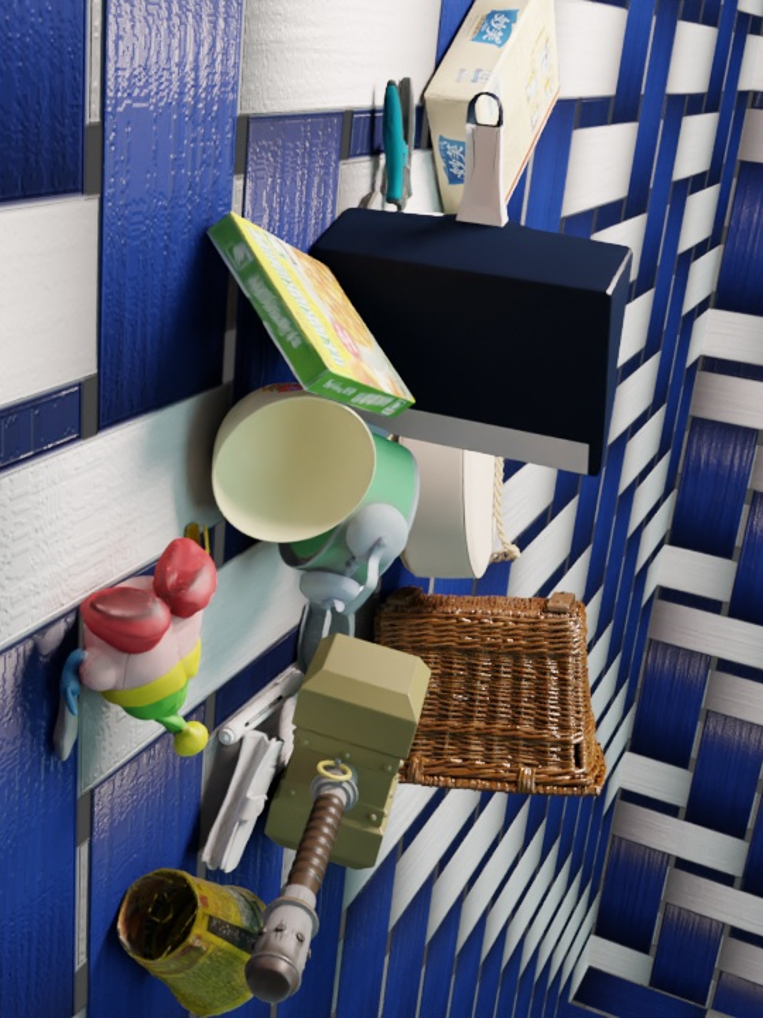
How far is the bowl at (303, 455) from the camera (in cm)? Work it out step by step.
Edges: (210, 464), (375, 464)
Actual span across the view: about 11.9 cm
Span in the image = 375 - 210 = 165 px
Focal length: about 1300 px
Depth = focal length * actual span / span in the image = 1300 * 11.9 / 165 = 93.8 cm
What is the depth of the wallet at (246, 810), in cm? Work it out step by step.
Edges: (264, 732), (216, 871)
Actual span across the view: about 12.1 cm
Span in the image = sqrt((264 - 216)^2 + (871 - 732)^2) = 147 px
Depth = focal length * actual span / span in the image = 1300 * 12.1 / 147 = 107.0 cm
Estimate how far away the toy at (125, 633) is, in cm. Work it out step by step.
Edges: (179, 536), (179, 756)
Actual span across the view: about 14.0 cm
Span in the image = 756 - 536 = 220 px
Depth = focal length * actual span / span in the image = 1300 * 14.0 / 220 = 82.7 cm
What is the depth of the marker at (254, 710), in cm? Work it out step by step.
Edges: (218, 741), (303, 674)
Actual span across the view: about 9.2 cm
Span in the image = sqrt((303 - 218)^2 + (741 - 674)^2) = 108 px
Depth = focal length * actual span / span in the image = 1300 * 9.2 / 108 = 110.7 cm
